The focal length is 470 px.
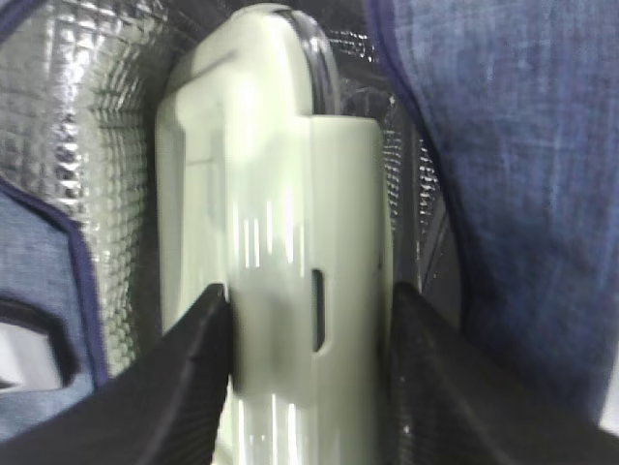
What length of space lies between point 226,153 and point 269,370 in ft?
0.157

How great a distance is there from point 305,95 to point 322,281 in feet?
0.125

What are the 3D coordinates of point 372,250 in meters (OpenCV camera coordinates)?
(0.013, 0.007, 0.099)

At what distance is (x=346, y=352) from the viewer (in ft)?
0.320

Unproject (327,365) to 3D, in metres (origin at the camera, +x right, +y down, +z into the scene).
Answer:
(0.003, 0.031, 0.097)

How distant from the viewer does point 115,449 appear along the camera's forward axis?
57 millimetres

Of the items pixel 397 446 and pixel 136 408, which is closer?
pixel 136 408

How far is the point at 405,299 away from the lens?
10.4cm

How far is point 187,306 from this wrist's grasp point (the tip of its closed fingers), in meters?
0.049

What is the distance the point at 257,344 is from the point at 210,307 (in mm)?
13

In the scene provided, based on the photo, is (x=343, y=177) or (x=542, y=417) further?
(x=343, y=177)

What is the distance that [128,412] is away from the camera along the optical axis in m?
0.067

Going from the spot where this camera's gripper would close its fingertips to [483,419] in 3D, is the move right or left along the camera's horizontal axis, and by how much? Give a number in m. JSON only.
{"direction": "right", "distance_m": 0.024}

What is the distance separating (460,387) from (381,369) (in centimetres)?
3.2

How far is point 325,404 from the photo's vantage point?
9.7 centimetres

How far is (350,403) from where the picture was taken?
0.099 m

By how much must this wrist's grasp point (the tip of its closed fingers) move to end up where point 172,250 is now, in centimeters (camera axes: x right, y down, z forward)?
(-4.4, -1.4, 3.4)

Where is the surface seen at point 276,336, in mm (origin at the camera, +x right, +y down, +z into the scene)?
(-7, 25, 99)

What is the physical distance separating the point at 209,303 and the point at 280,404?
0.026 meters

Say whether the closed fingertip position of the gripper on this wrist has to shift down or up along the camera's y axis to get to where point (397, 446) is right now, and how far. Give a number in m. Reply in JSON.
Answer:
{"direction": "down", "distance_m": 0.025}

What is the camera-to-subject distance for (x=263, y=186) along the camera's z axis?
0.098 metres

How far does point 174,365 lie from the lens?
80mm

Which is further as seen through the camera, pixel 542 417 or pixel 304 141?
pixel 304 141

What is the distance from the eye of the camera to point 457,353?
8.5 centimetres
